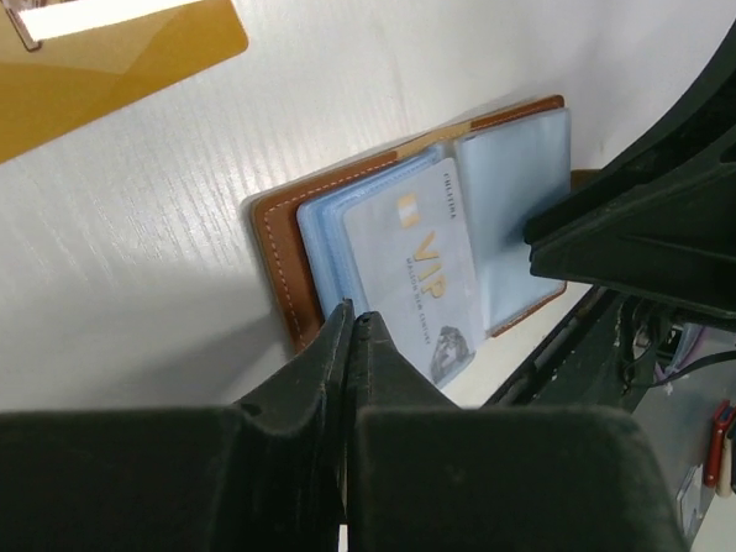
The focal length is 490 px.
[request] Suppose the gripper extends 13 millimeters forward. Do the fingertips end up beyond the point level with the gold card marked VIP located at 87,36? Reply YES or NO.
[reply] NO.
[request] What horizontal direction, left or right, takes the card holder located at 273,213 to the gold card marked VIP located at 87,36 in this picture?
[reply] Left.
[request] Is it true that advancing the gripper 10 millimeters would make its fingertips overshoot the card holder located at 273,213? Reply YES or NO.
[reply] NO.
